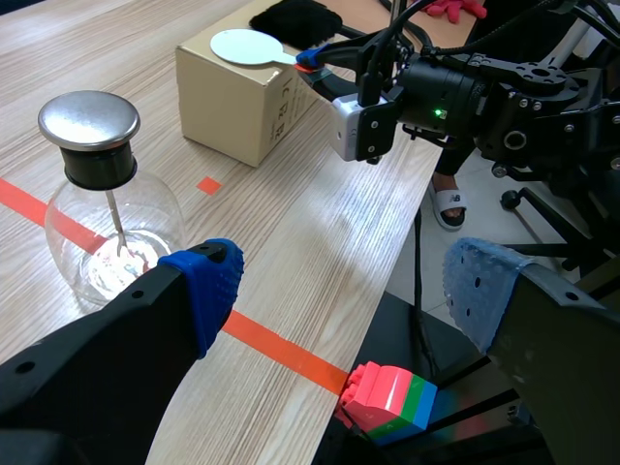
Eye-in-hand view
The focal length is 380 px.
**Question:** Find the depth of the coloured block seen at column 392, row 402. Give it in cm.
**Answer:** Somewhere near 25.4cm.

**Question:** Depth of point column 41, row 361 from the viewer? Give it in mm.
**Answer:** Looks like 65mm.

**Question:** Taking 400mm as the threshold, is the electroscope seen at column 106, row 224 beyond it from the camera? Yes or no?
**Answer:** no

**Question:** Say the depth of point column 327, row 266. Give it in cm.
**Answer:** That's 36.2cm.

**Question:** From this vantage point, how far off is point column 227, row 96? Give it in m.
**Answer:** About 0.362m.

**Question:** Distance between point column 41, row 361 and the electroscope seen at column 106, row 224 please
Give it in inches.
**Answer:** My estimate is 7.7in.

